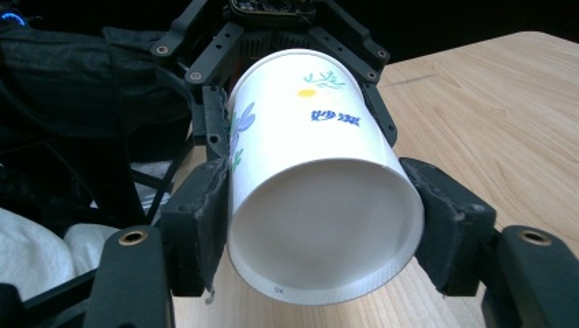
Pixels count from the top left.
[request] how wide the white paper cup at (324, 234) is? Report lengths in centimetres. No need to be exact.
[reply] Approximately 4 cm.
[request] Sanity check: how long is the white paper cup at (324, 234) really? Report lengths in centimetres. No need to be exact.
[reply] Approximately 9 cm.
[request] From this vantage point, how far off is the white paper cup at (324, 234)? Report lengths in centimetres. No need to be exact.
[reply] Approximately 8 cm.
